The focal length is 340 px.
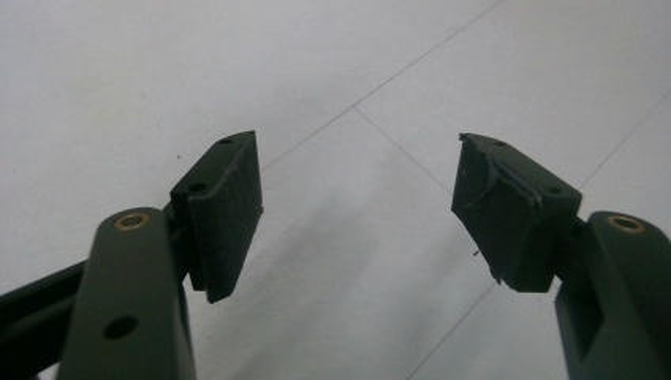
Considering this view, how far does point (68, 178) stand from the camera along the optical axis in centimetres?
14.2

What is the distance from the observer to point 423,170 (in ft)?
0.471

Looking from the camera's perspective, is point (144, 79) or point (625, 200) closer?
point (625, 200)

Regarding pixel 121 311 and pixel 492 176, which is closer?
pixel 121 311

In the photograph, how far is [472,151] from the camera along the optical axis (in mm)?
97

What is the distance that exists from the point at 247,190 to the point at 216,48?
11.2 centimetres

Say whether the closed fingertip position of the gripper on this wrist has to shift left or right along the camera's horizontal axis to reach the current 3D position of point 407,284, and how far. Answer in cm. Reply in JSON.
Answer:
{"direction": "right", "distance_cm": 2.1}

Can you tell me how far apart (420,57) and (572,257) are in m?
0.128

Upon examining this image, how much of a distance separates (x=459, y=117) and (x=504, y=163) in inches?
3.02

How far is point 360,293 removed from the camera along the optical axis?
12.2cm

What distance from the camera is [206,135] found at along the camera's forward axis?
15.1 cm

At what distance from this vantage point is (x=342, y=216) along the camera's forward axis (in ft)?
0.442

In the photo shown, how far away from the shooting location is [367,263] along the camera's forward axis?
12.6 centimetres

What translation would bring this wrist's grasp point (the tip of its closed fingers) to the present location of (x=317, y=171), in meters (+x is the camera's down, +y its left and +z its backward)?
(-0.003, 0.012, -0.036)

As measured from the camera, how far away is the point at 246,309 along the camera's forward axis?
0.391ft

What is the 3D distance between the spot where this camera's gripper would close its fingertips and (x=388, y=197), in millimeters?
36

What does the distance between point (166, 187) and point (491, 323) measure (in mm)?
133

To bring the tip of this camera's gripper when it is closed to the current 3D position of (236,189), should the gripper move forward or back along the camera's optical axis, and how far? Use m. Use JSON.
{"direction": "back", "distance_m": 0.019}

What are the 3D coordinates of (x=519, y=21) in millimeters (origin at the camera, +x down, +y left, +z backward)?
(-90, -98, -182)

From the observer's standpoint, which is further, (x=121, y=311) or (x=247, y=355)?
(x=247, y=355)

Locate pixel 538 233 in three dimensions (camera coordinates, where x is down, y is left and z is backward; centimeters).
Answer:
(0.9, -4.4, -7.4)

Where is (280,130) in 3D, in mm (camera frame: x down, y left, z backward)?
(-26, 24, -153)

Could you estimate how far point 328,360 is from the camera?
0.112m

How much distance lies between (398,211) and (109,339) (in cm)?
10.4

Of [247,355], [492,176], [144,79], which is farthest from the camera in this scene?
[144,79]

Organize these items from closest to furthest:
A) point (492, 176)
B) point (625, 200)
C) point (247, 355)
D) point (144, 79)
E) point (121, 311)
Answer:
point (121, 311), point (492, 176), point (247, 355), point (625, 200), point (144, 79)

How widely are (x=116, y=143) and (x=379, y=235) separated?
120 mm
